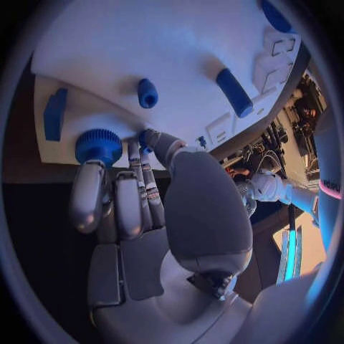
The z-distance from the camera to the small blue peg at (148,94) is 2.0 inches.
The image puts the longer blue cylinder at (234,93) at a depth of 2.3 inches.
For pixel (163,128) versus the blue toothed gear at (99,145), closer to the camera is the blue toothed gear at (99,145).
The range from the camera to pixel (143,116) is 3.5 inches.
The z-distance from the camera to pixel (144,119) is 3.7 inches.
